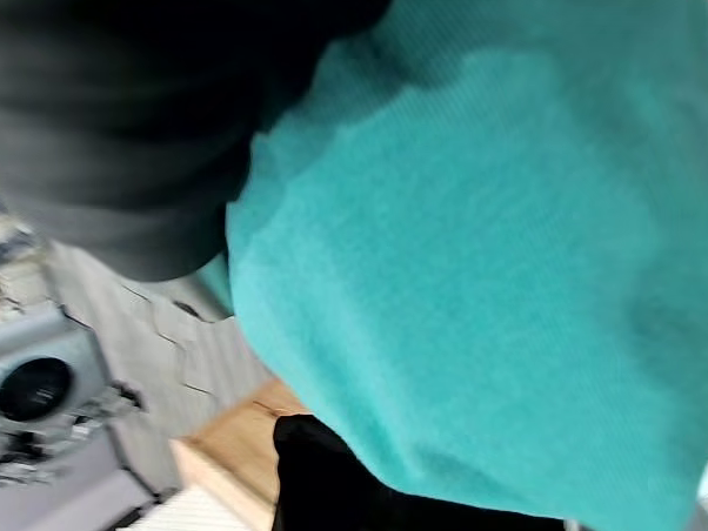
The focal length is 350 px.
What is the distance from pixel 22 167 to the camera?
60mm

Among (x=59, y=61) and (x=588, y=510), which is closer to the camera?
(x=59, y=61)

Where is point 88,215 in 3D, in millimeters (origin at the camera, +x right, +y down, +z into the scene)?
(-54, -10, 71)

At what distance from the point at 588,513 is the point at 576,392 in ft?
0.138

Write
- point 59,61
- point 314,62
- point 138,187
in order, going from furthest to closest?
point 314,62
point 138,187
point 59,61

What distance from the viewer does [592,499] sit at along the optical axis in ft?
0.320

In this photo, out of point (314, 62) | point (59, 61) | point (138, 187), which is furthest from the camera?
point (314, 62)

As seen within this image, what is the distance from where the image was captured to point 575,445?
93 mm

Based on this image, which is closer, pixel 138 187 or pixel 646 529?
pixel 138 187

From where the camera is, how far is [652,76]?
90mm

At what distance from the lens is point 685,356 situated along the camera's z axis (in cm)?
8.3

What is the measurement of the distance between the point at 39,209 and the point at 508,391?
11.0 centimetres

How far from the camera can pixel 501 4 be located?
83 mm

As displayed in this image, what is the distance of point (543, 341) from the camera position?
0.288 feet

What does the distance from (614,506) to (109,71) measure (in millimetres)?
150

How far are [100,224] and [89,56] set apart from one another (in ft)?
0.121

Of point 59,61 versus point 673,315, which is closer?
point 59,61

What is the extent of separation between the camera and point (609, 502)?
9.7cm

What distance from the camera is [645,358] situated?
8.8 cm

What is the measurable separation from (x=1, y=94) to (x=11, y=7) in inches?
0.62

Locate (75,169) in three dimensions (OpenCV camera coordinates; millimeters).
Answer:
(-50, -17, 62)

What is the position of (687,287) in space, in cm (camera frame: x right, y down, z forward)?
(8.0, 0.5, 8.8)

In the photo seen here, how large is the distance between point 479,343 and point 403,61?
0.071 metres
